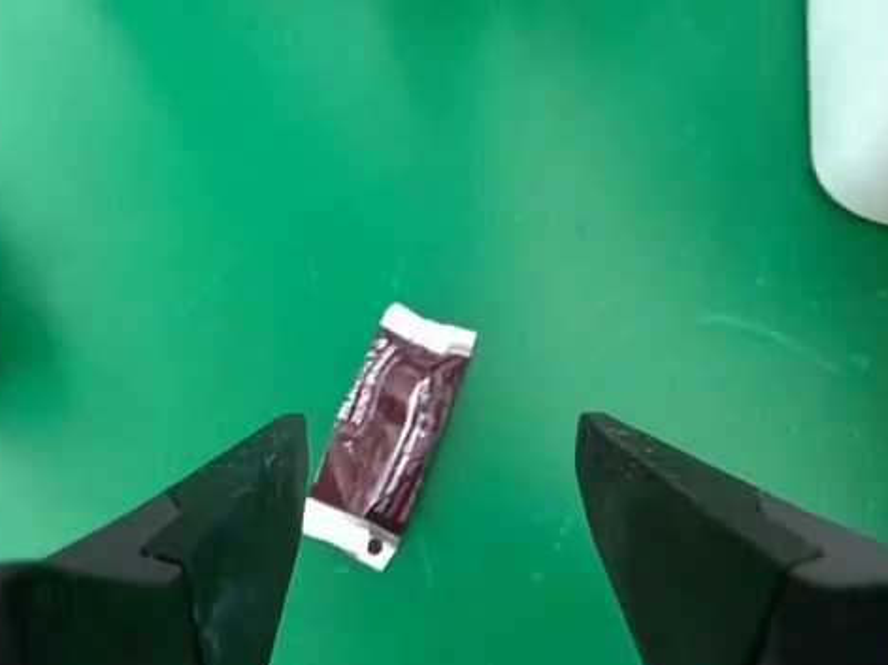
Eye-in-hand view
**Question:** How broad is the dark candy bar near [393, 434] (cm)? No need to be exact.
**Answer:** I'd put it at 3 cm.

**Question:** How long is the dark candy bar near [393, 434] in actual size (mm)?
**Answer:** Around 75 mm long.

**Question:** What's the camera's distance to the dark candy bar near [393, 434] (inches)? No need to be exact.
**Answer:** Looks like 7 in.

